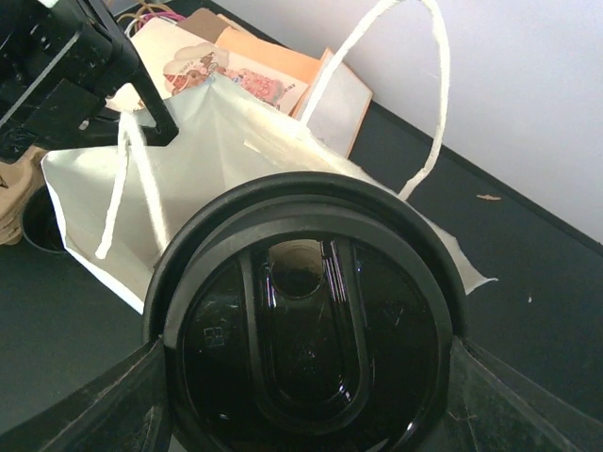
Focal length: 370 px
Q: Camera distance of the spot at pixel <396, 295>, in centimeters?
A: 9.3 centimeters
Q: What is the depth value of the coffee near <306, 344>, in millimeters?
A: 95 millimeters
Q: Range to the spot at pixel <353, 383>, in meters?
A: 0.091 meters
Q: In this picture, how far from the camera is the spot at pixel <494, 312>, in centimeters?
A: 48.1 centimeters
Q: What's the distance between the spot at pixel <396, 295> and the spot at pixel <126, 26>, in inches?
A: 27.9 inches
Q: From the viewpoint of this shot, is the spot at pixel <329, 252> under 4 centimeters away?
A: no
